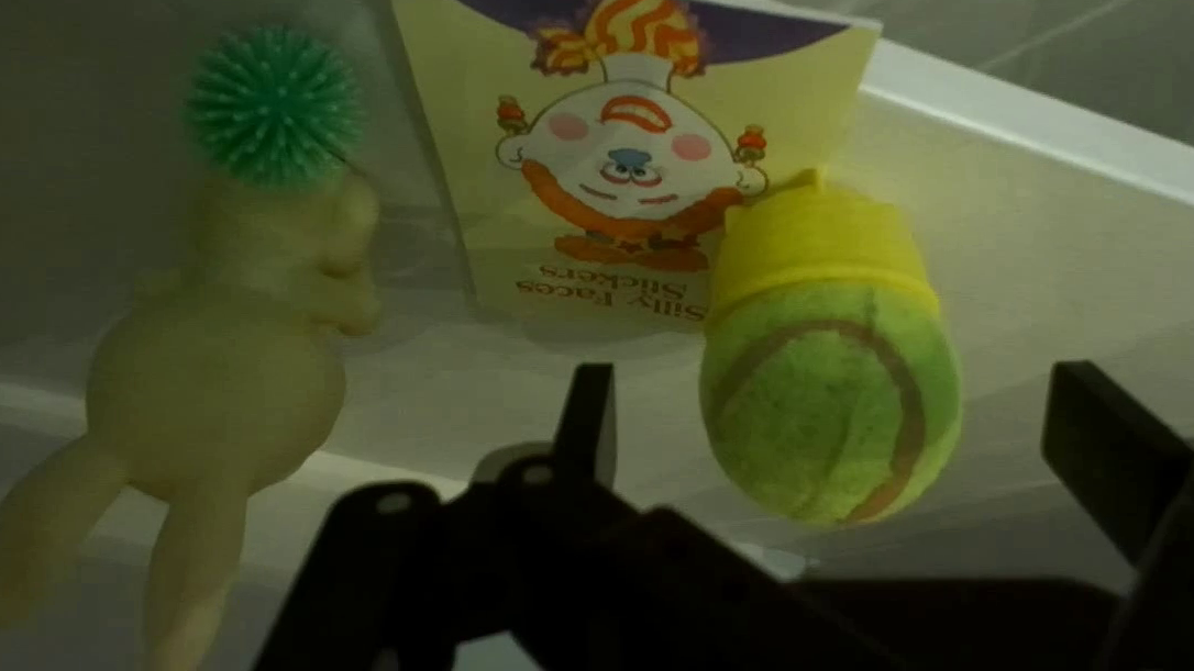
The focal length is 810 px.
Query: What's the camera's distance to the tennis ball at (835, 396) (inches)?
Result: 6.4 in.
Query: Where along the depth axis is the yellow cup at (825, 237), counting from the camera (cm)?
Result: 19.3 cm.
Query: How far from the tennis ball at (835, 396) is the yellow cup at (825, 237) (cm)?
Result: 4.5 cm.
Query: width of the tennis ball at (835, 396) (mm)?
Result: 57 mm.
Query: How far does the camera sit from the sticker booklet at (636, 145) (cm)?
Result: 20.4 cm.
